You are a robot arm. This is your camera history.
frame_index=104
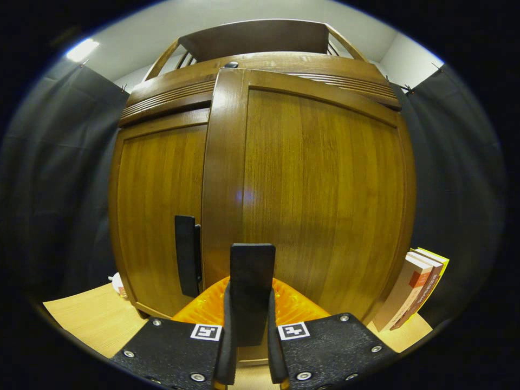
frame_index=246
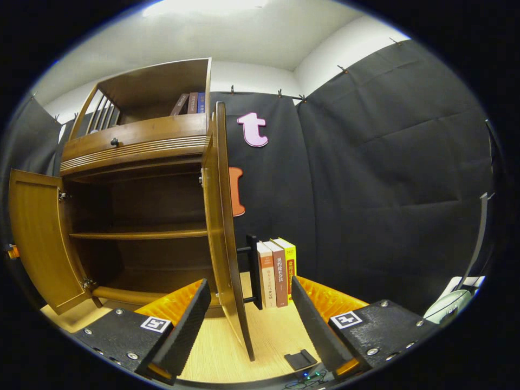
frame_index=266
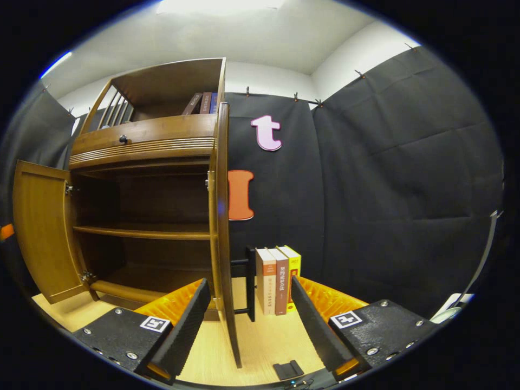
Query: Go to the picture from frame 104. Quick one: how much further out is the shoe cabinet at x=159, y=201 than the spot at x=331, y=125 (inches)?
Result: 3.8
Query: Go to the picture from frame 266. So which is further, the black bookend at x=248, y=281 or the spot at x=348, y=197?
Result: spot at x=348, y=197
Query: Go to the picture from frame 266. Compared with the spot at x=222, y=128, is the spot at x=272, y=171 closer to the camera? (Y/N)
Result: N.
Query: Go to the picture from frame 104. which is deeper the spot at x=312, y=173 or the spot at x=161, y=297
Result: spot at x=161, y=297
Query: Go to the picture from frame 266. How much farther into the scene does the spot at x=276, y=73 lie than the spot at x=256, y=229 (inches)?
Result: 29.1
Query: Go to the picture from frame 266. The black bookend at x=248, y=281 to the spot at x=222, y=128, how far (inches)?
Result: 8.3
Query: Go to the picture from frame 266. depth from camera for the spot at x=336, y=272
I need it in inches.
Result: 36.7
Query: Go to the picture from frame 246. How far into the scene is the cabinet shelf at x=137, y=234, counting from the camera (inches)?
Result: 15.5
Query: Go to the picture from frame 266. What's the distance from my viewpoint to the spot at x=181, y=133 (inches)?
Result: 17.0
